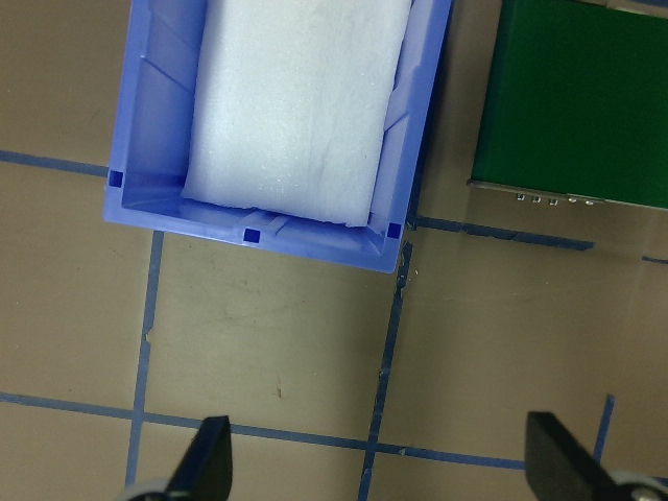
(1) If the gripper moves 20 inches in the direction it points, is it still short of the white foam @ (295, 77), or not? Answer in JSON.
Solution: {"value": false}
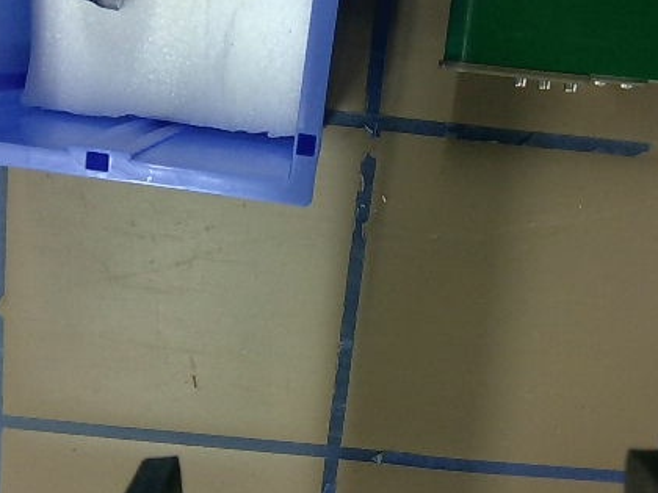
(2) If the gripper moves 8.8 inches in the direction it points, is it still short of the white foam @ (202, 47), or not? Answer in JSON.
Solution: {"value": true}
